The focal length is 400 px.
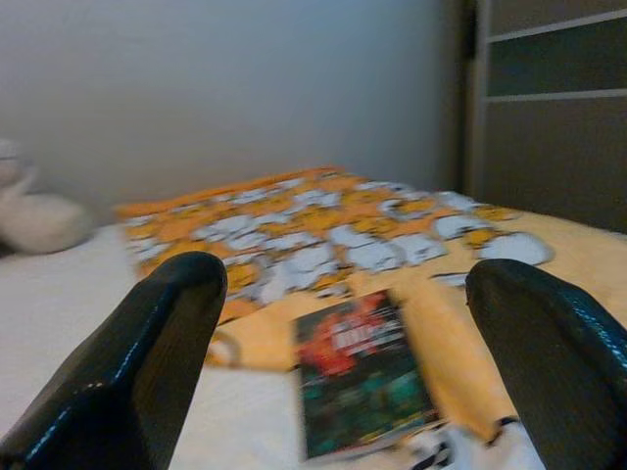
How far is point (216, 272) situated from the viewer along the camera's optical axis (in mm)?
97

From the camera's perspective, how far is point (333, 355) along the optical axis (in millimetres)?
466

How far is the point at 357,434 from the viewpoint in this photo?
0.38m

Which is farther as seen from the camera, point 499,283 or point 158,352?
point 499,283

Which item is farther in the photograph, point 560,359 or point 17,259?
point 17,259

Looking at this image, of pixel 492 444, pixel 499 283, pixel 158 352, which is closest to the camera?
pixel 158 352

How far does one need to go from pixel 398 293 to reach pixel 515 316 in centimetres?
43.3

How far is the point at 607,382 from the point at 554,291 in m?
0.02

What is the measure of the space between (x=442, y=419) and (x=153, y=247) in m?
0.75

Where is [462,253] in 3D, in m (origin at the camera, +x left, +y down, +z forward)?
(-0.252, 0.027, 0.705)

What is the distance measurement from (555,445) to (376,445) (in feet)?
1.07

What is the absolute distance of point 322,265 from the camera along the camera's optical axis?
0.73m

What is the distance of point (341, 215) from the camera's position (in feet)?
3.13

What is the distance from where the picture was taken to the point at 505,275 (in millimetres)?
89

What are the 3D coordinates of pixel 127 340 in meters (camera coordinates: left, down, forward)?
(0.030, 0.016, 0.063)

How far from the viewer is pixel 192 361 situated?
8.4 centimetres

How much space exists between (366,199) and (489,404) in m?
0.76

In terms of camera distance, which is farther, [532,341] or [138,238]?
[138,238]

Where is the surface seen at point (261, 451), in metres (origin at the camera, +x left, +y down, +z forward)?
(0.057, 0.210, 0.391)

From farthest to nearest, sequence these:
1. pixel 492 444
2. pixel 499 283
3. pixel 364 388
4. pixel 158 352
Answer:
pixel 364 388
pixel 492 444
pixel 499 283
pixel 158 352

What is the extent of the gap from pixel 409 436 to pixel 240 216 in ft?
2.52

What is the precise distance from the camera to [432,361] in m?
0.40

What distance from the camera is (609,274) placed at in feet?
1.92
